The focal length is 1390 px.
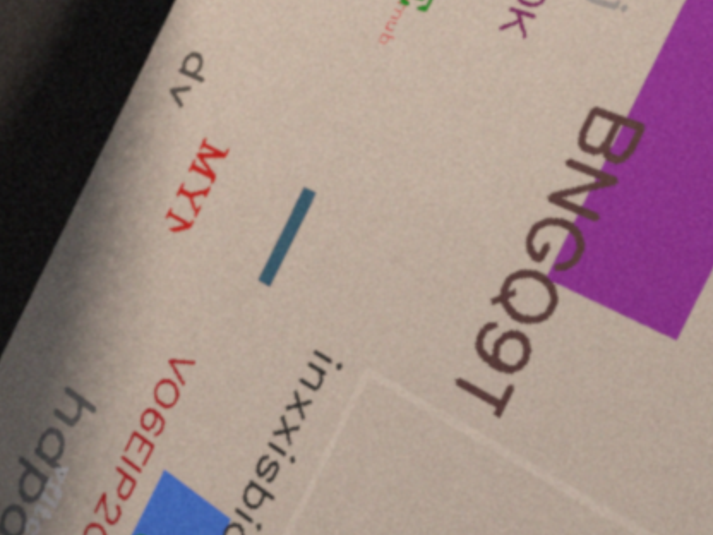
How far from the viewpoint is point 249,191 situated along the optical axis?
0.332 m

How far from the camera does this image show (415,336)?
0.293 metres

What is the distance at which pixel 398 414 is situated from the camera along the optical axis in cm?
29.1

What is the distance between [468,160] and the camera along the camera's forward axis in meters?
0.297

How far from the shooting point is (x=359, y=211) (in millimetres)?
311

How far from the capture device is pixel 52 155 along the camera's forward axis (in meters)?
0.573

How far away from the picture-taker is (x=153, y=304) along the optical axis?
0.341 m

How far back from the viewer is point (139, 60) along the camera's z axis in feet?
1.930

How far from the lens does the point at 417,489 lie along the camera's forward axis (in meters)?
0.283
